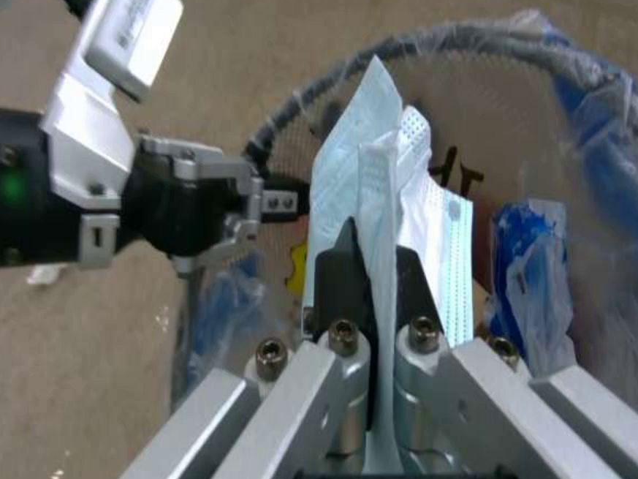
Q1. Which is the closer of the two, the spot at pixel 631,42 or the spot at pixel 89,372? Use a full sentence.
A1. The spot at pixel 631,42 and the spot at pixel 89,372 differ in depth, and the closer of them is the spot at pixel 89,372.

Q2. Report the depth difference of the spot at pixel 264,65 with respect to the spot at pixel 14,386. (in millimeters) Use a full sentence.
A2. Relative to the camera, the spot at pixel 264,65 is deeper than the spot at pixel 14,386 by 319 millimeters.

Q3. From the camera, how far is the spot at pixel 473,4 in millimeters? Use a full sentence.
A3. Along the camera's viewing axis, the spot at pixel 473,4 is 925 millimeters out.

